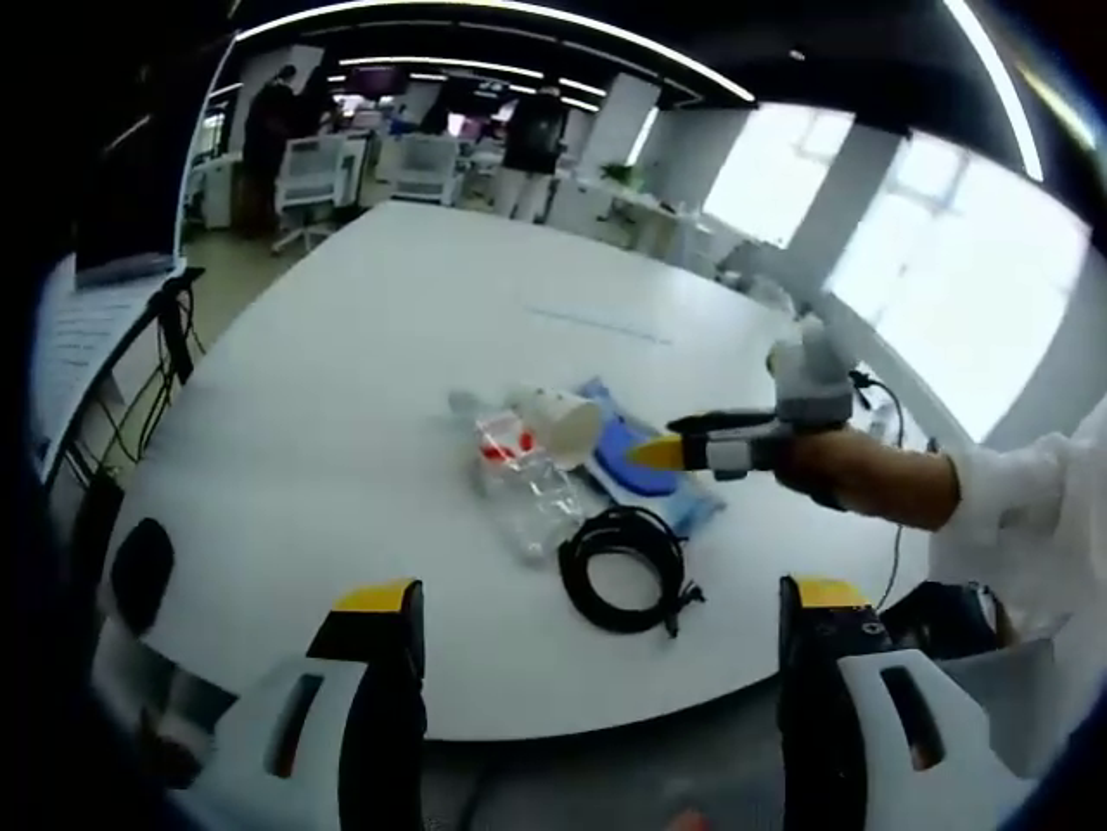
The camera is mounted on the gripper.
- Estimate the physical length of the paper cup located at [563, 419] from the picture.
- 8.4cm
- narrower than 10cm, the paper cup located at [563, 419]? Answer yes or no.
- yes
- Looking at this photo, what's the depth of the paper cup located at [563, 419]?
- 30.8cm
